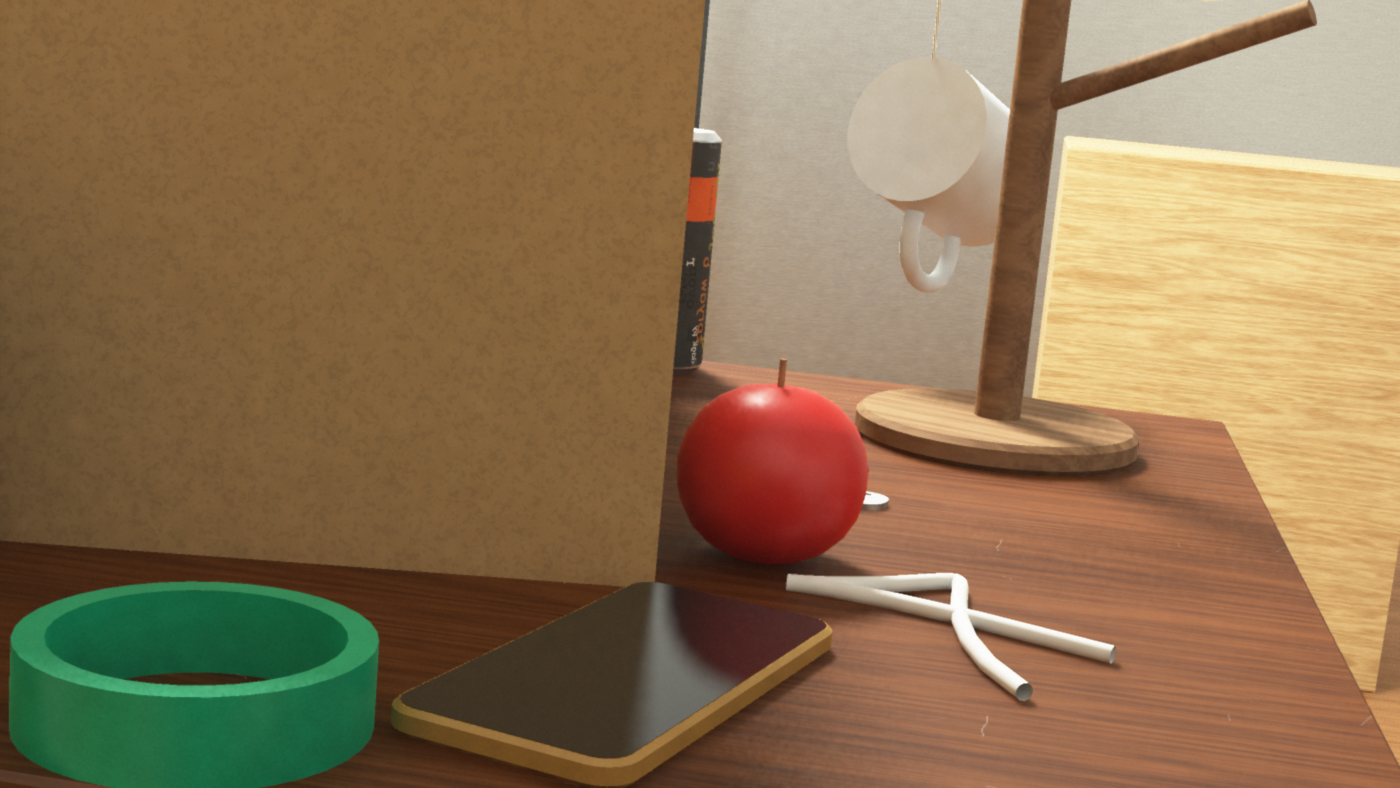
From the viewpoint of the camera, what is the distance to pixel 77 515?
636 millimetres

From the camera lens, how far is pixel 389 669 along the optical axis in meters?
0.547

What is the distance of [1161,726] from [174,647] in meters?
0.285

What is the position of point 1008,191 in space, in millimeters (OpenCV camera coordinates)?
(148, -97, 913)

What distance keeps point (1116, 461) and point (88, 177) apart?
19.50 inches

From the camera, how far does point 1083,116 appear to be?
444.5 cm

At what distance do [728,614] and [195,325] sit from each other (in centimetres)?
20.0

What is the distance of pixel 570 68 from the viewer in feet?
2.015

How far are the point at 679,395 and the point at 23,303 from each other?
42.9 centimetres

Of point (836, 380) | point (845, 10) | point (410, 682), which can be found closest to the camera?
point (410, 682)

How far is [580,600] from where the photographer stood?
2.062 ft

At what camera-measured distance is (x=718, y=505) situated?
0.666 meters

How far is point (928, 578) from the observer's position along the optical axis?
0.674 metres

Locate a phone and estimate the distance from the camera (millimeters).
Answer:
(613, 683), 528 millimeters

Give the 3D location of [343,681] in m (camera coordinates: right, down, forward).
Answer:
(-0.089, 0.072, 0.472)

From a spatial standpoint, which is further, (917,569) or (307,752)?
(917,569)

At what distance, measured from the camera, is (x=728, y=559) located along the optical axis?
693 millimetres

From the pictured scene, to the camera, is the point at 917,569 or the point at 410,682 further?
the point at 917,569
